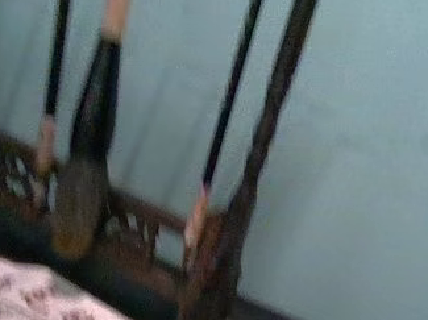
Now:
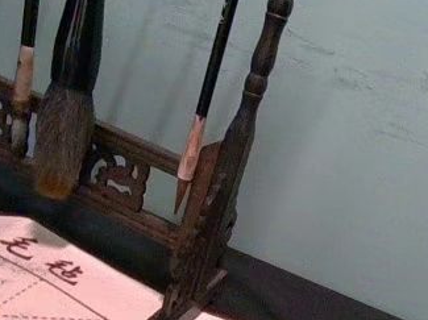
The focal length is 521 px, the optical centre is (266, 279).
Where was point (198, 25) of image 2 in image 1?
[209, 88]
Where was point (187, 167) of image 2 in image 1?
[193, 231]
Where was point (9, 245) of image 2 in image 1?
[28, 297]
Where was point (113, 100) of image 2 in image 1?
[130, 157]
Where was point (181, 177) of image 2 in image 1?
[187, 237]
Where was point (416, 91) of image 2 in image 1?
[417, 151]
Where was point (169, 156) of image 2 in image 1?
[177, 217]
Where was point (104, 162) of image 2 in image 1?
[117, 220]
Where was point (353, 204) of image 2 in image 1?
[357, 256]
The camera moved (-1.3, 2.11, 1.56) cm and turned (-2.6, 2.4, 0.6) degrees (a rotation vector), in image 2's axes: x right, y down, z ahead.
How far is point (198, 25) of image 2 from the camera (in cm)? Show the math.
In image 1: (209, 88)
Lens distortion: small
Corrected for the turn = (209, 88) rotated by (2.6, -2.4, -0.6) degrees = (183, 60)
Parallax in y = 60 - 25 = 35 px
Pixels from centre = 60 - 279 = -219 px
Depth = (focal length * move down - pixels from centre * move ahead) / parallax = (521 * 2.11 - (-219) * 1.56) / 35 = (1099.31 - (-341.64)) / 35 = 1440.95 / 35 = 41.2 cm
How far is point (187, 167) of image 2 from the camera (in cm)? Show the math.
In image 1: (193, 231)
Lens distortion: small
Corrected for the turn = (193, 231) rotated by (2.6, -2.4, -0.6) degrees = (170, 208)
Parallax in y = 208 - 167 = 41 px
Pixels from centre = 208 - 279 = -71 px
Depth = (focal length * move down - pixels from centre * move ahead) / parallax = (521 * 2.11 - (-71) * 1.56) / 41 = (1099.31 - (-110.76)) / 41 = 1210.07 / 41 = 29.5 cm
